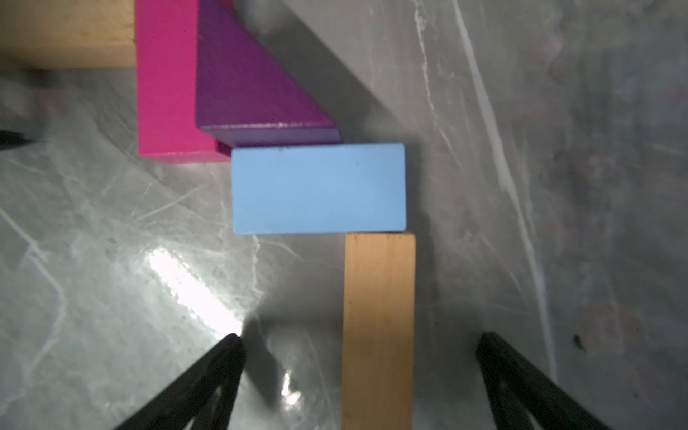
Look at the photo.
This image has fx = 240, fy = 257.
What distance along the pointing axis separates the jaws from the light blue brick at (318, 188)? In centimeters, please. Just the number.
Answer:
1.2
gripper cam: up or down to line up with the light blue brick at (318, 188)?
Answer:
up
Is the light blue brick at (318, 188) found on the right side of the jaws from the camera's view?
Answer:
nope
